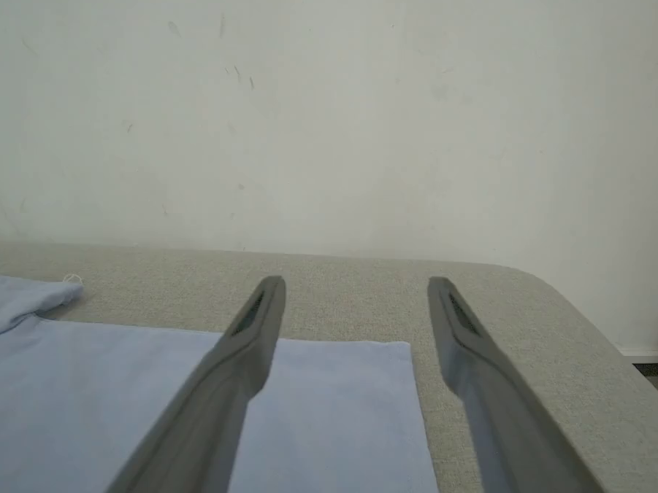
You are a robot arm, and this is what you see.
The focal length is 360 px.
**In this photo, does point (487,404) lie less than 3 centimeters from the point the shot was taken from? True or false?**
False

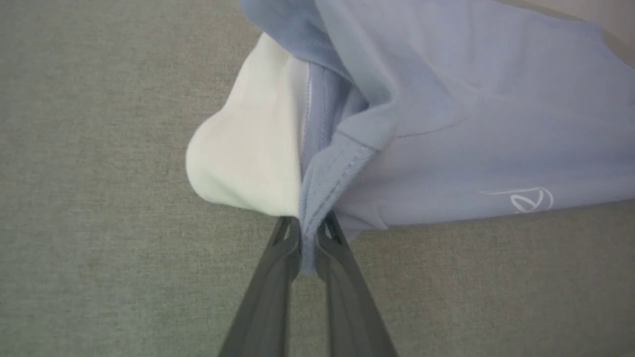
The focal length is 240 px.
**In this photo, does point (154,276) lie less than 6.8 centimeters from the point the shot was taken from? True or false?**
False

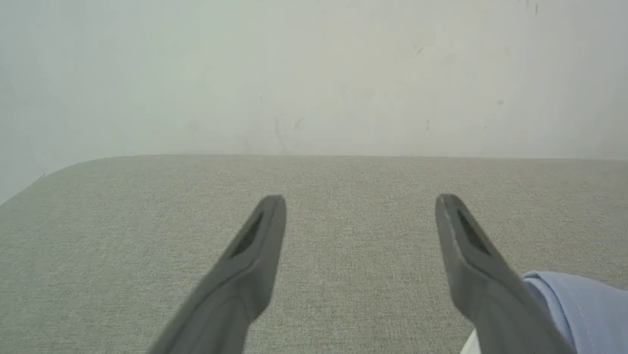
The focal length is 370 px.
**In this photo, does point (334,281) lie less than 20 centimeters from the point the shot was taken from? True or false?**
False

